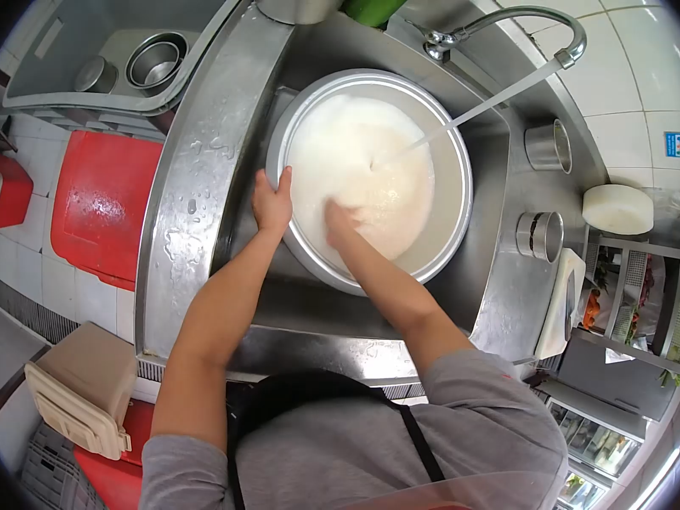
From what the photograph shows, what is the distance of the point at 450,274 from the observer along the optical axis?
1.961 ft

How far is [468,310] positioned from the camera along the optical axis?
52.5 cm

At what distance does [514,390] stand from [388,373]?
0.284 meters

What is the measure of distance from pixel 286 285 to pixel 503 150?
0.657 m

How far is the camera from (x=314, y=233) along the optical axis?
0.480 meters

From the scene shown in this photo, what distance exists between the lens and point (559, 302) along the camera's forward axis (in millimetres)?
660

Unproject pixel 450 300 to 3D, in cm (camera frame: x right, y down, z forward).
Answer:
(26.2, 10.9, 57.6)

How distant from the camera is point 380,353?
412 mm

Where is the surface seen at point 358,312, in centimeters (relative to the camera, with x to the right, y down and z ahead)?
(5.4, 17.1, 76.2)

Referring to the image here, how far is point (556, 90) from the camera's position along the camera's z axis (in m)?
0.333

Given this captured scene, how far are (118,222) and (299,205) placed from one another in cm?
47.3

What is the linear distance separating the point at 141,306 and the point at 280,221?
24.0 cm

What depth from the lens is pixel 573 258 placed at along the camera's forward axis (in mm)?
664

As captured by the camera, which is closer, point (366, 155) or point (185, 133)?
point (185, 133)

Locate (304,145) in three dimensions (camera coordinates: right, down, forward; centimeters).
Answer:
(-6.6, -20.0, 44.9)

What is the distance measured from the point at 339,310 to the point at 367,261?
0.381m

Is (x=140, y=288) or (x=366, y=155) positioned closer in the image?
(x=140, y=288)

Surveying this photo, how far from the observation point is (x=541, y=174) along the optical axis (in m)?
0.537

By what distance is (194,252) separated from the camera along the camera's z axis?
11.49 inches

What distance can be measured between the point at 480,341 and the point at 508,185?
363mm
